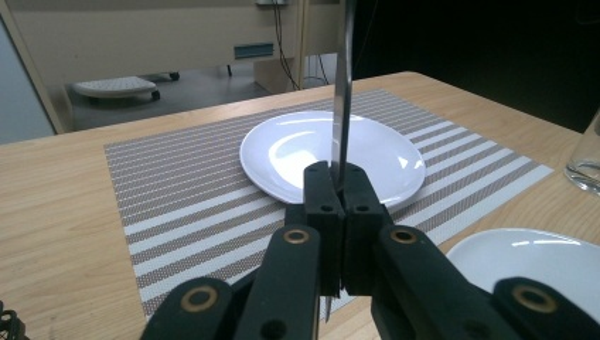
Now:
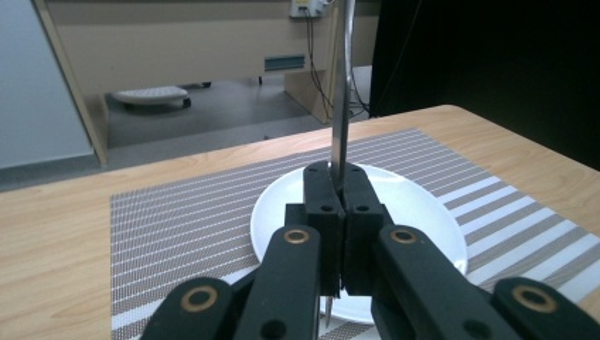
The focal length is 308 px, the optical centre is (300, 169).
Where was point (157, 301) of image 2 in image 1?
[164, 215]
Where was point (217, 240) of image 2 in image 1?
[210, 171]
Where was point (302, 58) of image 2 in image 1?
[270, 46]
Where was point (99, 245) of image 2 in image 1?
[101, 180]
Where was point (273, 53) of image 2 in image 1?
[242, 40]
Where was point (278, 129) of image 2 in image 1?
hidden
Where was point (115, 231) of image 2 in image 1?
[114, 170]
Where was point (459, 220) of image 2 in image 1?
[421, 150]
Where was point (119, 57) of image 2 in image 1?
[83, 45]
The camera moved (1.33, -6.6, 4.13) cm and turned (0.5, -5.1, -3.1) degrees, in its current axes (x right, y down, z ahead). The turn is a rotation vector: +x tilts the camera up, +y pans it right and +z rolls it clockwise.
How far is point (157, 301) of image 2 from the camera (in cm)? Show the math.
In image 1: (164, 215)
Lens distortion: small
With the camera's turn undone = (164, 215) rotated by (-0.5, 5.1, 3.1) degrees = (193, 210)
Shift in y = 210 - 301 = -91 px
Pixels from centre = 210 - 169 = 41 px
Depth = (focal length * move down - pixels from centre * move ahead) / shift = (308 * (-6.6) - 41 * 4.13) / (-91) = (-2032.8 - 169.33) / (-91) = -2202.13 / (-91) = 24.2 cm
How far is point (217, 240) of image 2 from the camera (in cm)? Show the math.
In image 1: (210, 171)
Lens distortion: small
With the camera's turn undone = (210, 171) rotated by (-0.5, 5.1, 3.1) degrees = (239, 170)
Shift in y = 170 - 240 = -70 px
Pixels from centre = 170 - 169 = 1 px
Depth = (focal length * move down - pixels from centre * move ahead) / shift = (308 * (-6.6) - 1 * 4.13) / (-70) = (-2032.8 - 4.13) / (-70) = -2036.93 / (-70) = 29.1 cm
